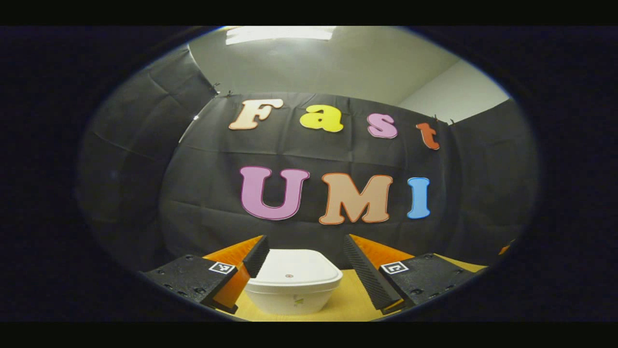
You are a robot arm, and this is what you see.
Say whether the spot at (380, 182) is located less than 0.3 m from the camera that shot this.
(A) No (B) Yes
(A) No
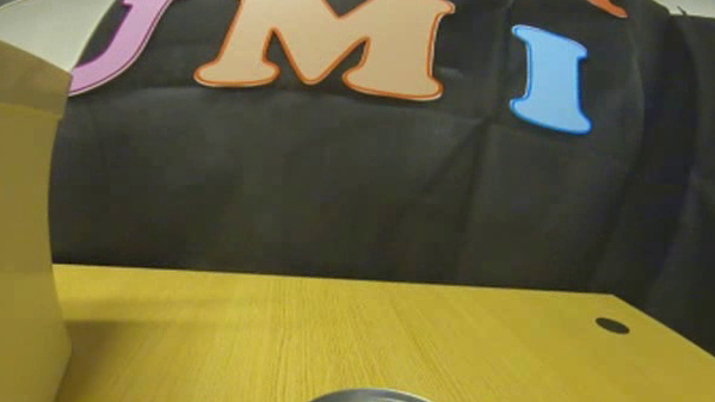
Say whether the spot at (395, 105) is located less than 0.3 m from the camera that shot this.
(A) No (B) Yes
(A) No
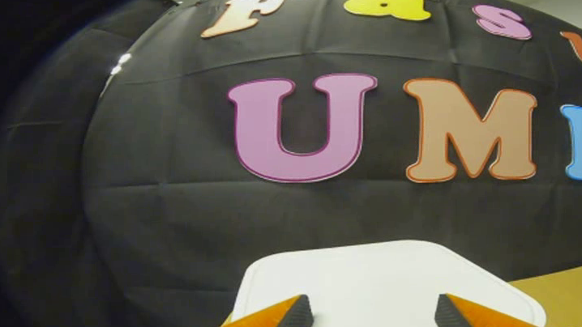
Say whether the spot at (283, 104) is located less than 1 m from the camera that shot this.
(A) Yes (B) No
(A) Yes
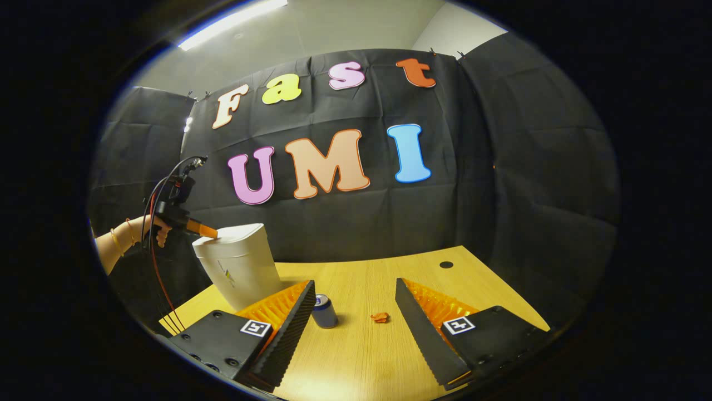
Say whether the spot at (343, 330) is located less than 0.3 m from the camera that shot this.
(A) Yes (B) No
(B) No
